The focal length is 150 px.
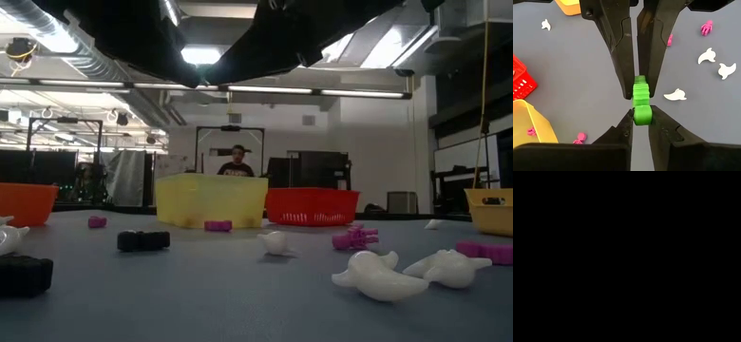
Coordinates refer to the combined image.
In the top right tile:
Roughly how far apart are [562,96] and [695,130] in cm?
23.4

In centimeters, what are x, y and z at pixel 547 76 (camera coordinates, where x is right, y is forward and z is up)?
(-16.7, 31.6, 1.9)

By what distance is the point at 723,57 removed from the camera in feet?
0.928

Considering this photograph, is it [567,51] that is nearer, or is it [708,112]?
[708,112]

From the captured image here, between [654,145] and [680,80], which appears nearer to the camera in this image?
[654,145]

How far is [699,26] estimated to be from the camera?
33.0 centimetres

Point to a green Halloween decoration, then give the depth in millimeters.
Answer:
(641, 102), 99 millimeters

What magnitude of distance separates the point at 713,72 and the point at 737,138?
0.361 ft

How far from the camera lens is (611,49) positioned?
10.9 centimetres

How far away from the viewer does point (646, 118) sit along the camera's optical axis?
0.086 m

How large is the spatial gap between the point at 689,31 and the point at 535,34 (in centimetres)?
37.9

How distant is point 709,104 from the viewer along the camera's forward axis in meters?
0.243

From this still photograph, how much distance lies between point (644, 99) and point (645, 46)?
40 millimetres

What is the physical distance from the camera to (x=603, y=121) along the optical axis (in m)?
0.251

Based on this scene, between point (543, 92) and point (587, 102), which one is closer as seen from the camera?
point (587, 102)

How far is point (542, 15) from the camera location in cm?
43.4

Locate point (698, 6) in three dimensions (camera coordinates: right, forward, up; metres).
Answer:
(0.069, 0.151, 0.076)

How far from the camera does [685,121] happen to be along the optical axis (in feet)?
0.769
